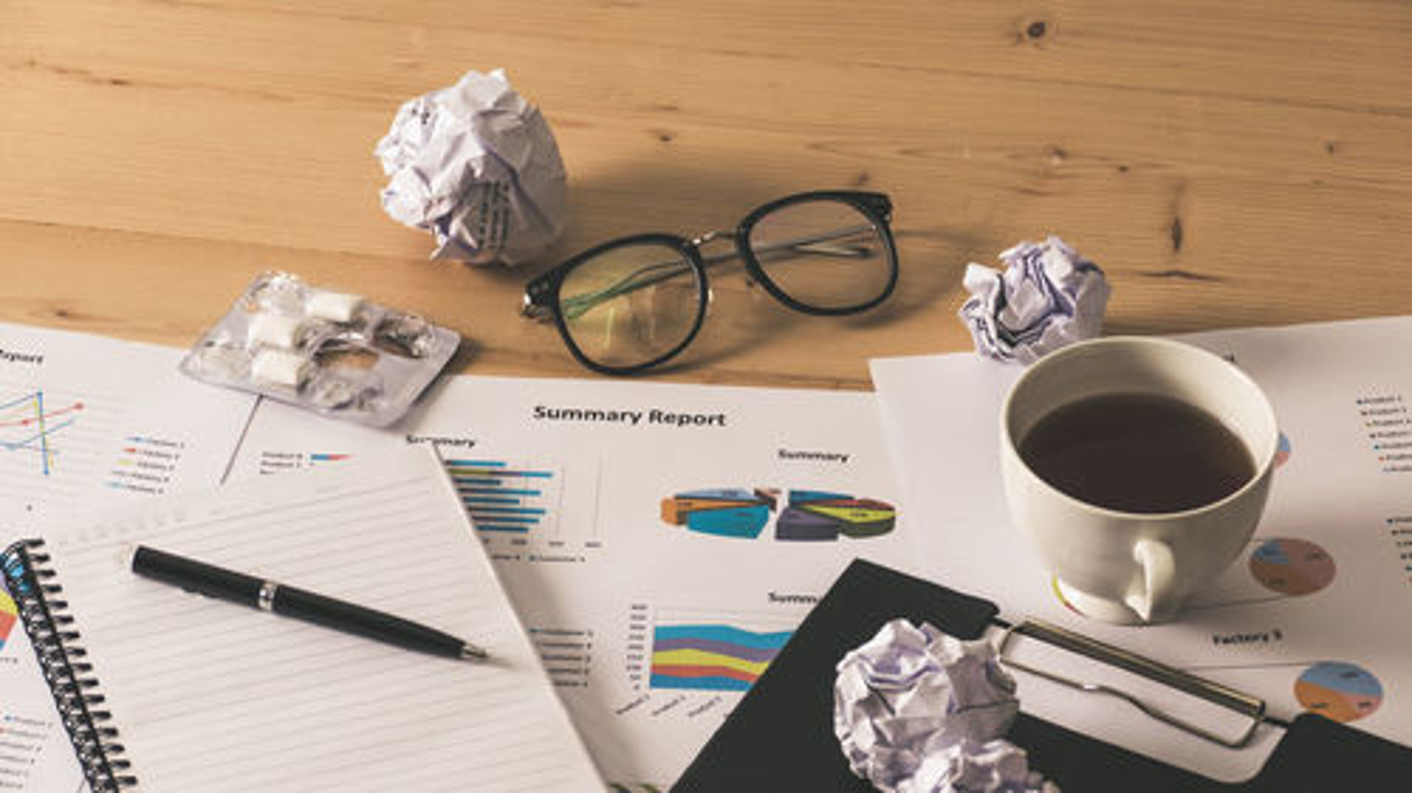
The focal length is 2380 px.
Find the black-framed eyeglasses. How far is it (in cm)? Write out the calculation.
Position in the image: (673, 283)
Edge pixels: (526, 314), (890, 232)
Size in the image = sqrt((890 - 526)^2 + (314 - 232)^2) = 373 px
True size: about 14.6 cm
Depth = focal length * true size / size in the image = 2380 * 14.6 / 373 = 93.2 cm
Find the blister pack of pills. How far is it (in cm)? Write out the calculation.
Position in the image: (323, 351)
Edge pixels: (201, 337), (444, 365)
Size in the image = sqrt((444 - 201)^2 + (365 - 337)^2) = 245 px
True size: about 9.3 cm
Depth = focal length * true size / size in the image = 2380 * 9.3 / 245 = 90.3 cm
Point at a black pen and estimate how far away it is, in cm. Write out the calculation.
Position in the image: (297, 602)
Edge pixels: (134, 557), (487, 656)
Size in the image = sqrt((487 - 134)^2 + (656 - 557)^2) = 367 px
True size: about 12.7 cm
Depth = focal length * true size / size in the image = 2380 * 12.7 / 367 = 82.4 cm
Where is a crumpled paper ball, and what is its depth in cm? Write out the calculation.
Position in the image: (475, 173)
Edge pixels: (410, 100), (546, 246)
Size in the image = sqrt((546 - 410)^2 + (246 - 100)^2) = 200 px
True size: about 7.7 cm
Depth = focal length * true size / size in the image = 2380 * 7.7 / 200 = 91.6 cm
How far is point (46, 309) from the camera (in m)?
0.935
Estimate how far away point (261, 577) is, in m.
0.837
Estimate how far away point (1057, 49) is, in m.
1.022
